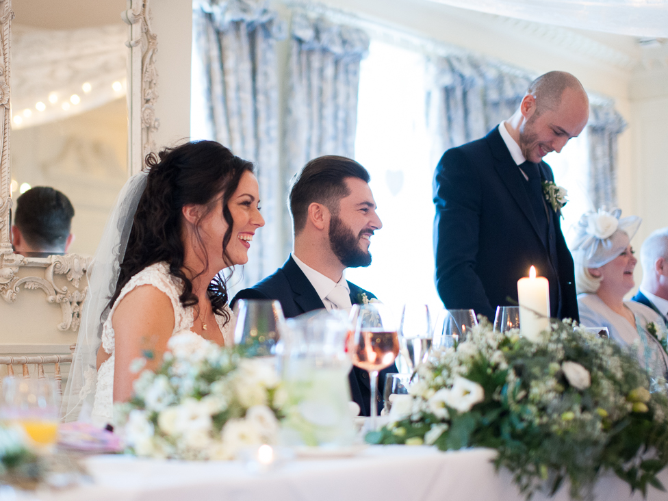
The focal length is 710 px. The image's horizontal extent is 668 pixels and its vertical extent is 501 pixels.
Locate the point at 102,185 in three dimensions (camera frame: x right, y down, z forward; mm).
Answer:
(-1075, -300, 3312)

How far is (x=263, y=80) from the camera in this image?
455 cm

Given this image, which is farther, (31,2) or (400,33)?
(400,33)

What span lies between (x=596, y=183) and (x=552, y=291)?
4.60 m

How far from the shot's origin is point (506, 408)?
1.10 m

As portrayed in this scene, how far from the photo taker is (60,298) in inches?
123

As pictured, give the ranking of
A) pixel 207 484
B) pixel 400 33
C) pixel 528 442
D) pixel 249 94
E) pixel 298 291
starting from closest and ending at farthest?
1. pixel 207 484
2. pixel 528 442
3. pixel 298 291
4. pixel 249 94
5. pixel 400 33

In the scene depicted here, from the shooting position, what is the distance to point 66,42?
3.31 metres

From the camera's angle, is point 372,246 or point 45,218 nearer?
point 45,218

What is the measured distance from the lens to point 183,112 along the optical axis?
11.9 feet

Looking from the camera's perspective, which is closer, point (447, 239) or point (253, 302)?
point (253, 302)

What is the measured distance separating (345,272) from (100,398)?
3334 millimetres

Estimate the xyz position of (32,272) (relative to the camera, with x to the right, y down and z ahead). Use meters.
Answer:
(-1.30, 0.10, 3.09)

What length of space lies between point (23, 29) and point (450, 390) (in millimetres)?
2785

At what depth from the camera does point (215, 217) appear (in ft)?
7.10

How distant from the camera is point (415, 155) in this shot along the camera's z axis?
18.9 ft

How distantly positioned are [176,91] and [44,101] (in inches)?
26.5

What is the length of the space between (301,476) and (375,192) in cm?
480

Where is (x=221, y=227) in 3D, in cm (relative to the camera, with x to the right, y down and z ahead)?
(-34, -7, 216)

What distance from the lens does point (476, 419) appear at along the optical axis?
1084 millimetres

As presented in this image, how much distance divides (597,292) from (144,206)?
265 cm

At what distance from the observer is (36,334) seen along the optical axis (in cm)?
309

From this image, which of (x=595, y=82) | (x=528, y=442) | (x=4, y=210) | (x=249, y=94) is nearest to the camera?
(x=528, y=442)
